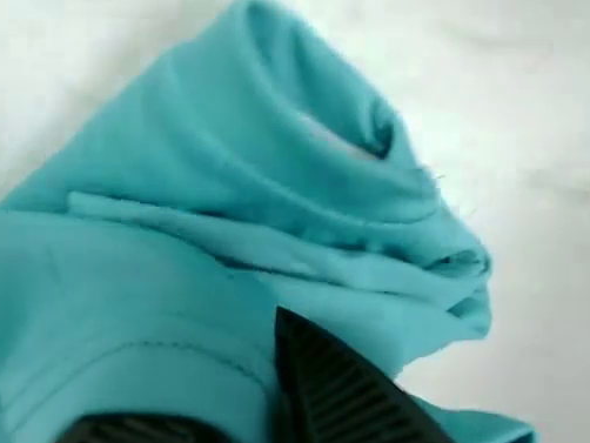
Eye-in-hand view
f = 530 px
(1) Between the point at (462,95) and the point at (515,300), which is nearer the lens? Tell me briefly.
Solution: Going with the point at (462,95).
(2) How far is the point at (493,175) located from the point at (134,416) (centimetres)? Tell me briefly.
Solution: Approximately 10.9 centimetres.
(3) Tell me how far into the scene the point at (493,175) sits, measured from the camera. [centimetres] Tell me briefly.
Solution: Approximately 14.6 centimetres.
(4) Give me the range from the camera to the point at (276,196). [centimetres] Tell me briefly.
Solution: Maybe 12.0 centimetres.
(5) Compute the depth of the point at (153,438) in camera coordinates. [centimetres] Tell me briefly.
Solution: Depth: 8.5 centimetres.
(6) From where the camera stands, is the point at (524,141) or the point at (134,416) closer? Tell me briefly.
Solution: The point at (134,416), it seems.
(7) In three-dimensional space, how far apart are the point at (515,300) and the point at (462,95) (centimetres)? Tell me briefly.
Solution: Around 7.0 centimetres, point to point.
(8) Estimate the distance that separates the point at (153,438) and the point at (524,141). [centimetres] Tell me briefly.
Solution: About 11.5 centimetres apart.
